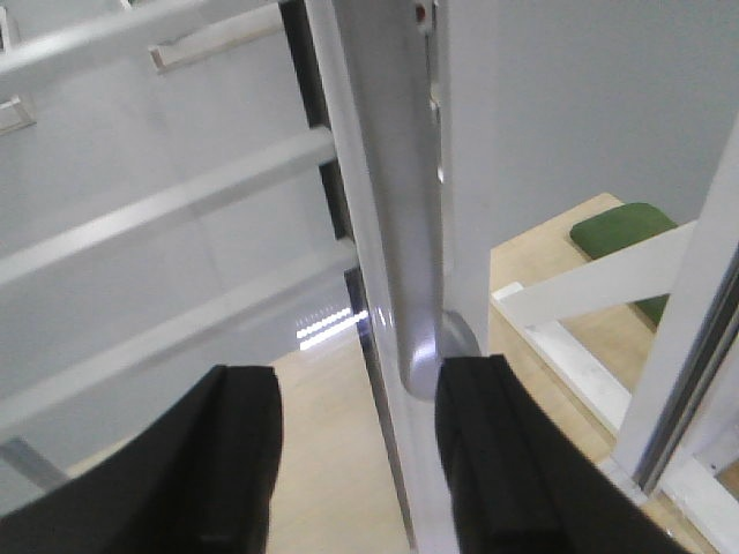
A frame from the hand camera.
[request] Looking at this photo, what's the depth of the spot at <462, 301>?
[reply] 36.5 cm.
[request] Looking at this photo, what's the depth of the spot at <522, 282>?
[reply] 125.9 cm.
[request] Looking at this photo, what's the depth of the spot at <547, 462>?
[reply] 8.4 cm.
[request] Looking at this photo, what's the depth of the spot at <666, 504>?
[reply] 91.6 cm.
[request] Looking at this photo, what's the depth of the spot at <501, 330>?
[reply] 114.9 cm.
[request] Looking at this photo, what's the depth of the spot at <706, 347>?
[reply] 71.7 cm.
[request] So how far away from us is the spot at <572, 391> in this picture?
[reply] 105.7 cm.
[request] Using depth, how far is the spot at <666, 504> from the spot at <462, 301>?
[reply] 79.2 cm.
